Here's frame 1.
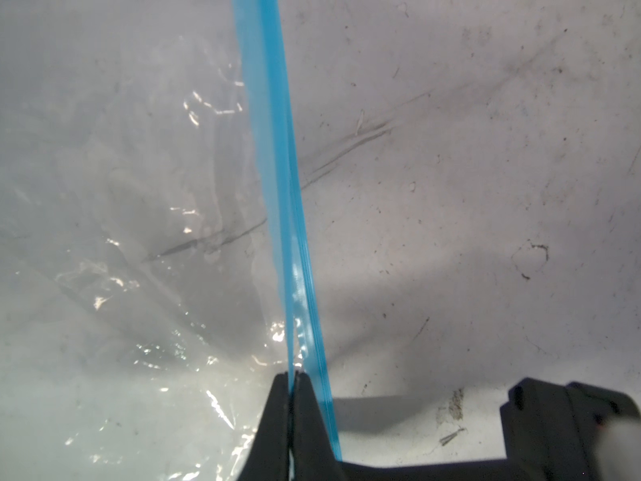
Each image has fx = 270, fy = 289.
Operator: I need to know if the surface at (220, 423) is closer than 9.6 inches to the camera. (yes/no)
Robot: Yes.
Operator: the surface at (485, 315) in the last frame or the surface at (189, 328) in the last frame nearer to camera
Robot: The surface at (189, 328) in the last frame.
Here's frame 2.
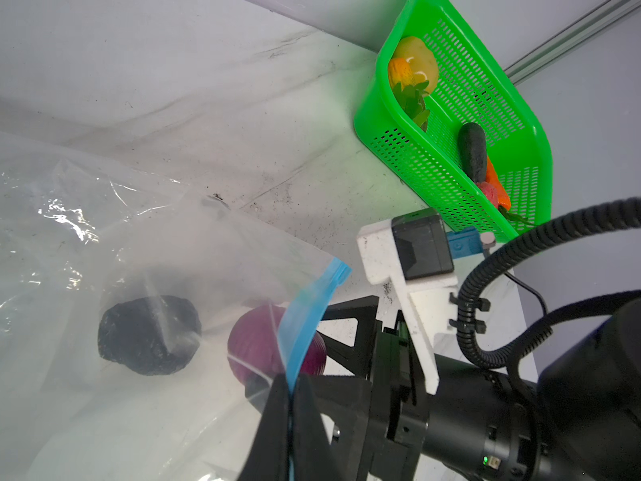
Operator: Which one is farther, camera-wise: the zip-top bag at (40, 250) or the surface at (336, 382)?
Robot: The zip-top bag at (40, 250).
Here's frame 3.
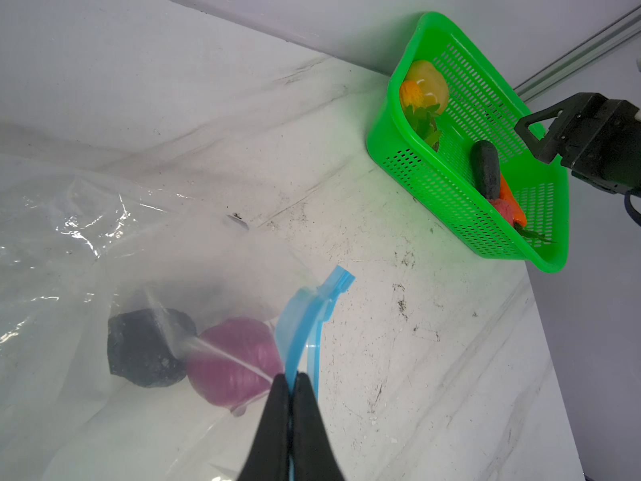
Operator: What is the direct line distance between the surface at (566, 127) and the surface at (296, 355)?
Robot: 14.6 inches.
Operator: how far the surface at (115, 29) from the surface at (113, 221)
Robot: 8.3 inches.
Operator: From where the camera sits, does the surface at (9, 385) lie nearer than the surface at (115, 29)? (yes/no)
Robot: Yes.
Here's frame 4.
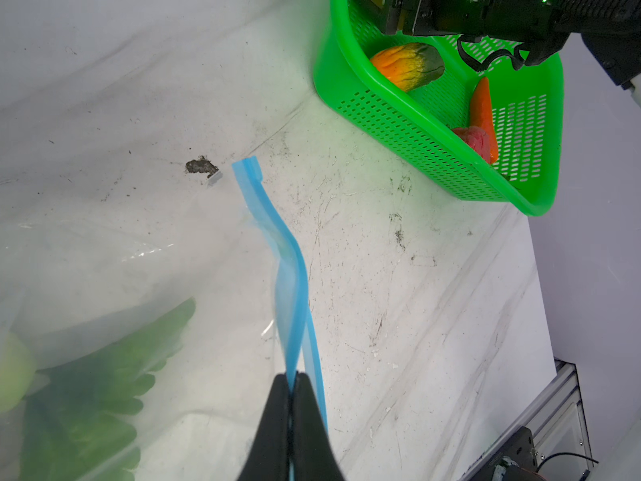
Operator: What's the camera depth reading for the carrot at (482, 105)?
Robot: 17.8 inches.
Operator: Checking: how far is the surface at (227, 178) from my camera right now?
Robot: 9.8 inches.
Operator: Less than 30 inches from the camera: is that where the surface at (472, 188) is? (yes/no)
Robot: Yes.
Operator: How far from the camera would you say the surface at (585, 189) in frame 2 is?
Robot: 21.9 inches.
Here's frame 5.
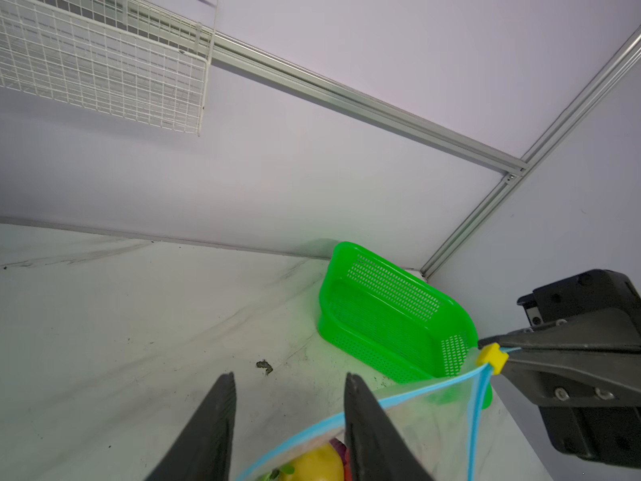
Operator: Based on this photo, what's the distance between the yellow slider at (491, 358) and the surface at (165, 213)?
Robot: 24.0 inches.
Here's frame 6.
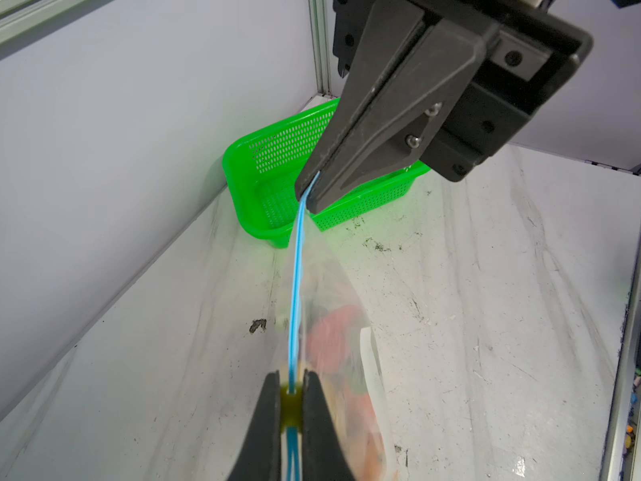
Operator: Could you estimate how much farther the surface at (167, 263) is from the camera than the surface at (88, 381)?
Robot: 4.3 inches.
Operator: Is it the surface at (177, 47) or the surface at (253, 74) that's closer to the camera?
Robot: The surface at (177, 47).
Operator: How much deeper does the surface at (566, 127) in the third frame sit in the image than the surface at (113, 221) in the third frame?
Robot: 2.9 inches.
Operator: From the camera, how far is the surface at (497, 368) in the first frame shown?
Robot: 6.5 inches.
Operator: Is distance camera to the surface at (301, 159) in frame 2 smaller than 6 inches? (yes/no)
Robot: No.
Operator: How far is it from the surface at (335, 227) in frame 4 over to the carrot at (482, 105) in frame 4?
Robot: 13.0 inches.
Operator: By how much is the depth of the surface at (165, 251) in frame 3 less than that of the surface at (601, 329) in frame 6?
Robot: 6.2 inches.
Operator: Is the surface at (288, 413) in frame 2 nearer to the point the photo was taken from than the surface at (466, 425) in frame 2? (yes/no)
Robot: Yes.
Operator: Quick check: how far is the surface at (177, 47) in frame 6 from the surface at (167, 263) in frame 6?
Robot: 14.8 inches.
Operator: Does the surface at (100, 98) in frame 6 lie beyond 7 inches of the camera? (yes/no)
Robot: Yes.
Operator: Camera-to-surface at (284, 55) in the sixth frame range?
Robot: 26.1 inches.
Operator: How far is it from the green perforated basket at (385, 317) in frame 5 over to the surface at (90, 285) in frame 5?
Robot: 25.3 inches.
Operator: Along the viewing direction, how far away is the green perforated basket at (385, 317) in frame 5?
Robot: 28.2 inches.
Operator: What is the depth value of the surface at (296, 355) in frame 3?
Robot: 3.7 inches.
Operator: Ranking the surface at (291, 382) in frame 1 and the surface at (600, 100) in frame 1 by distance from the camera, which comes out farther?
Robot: The surface at (600, 100) in frame 1.
